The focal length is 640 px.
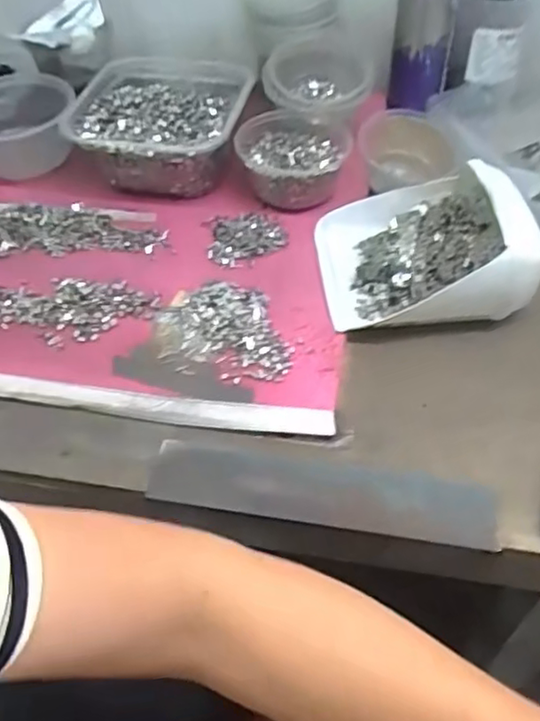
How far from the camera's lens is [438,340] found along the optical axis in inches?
21.52

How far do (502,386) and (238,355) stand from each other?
0.215 m

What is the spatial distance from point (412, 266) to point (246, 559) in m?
0.319

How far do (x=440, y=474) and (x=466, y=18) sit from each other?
51.0cm

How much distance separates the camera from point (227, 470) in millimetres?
480

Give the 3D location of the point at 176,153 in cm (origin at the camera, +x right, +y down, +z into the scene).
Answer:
(-9.0, -19.7, 61.3)

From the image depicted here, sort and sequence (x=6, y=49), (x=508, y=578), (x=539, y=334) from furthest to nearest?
(x=6, y=49) > (x=539, y=334) > (x=508, y=578)

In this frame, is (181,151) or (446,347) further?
(181,151)

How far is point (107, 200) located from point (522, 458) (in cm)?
47.7

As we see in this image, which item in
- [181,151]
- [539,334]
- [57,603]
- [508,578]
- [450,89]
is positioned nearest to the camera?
[57,603]

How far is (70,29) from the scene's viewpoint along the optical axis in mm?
787

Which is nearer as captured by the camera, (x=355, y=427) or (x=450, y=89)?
(x=355, y=427)

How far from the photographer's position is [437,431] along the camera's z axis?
0.493 m

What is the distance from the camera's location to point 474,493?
0.455 metres

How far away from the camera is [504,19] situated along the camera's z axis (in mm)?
689

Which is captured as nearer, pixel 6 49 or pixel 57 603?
pixel 57 603

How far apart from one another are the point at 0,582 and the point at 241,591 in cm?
11.1

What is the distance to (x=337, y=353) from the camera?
21.10 inches

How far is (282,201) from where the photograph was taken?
640 mm

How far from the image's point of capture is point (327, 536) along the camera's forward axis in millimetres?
452

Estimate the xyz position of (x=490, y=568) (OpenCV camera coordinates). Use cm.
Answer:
(15.8, 14.8, 45.6)

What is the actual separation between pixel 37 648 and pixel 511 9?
2.428 ft

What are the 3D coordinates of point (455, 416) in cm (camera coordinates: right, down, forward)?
(14.6, 4.4, 50.1)
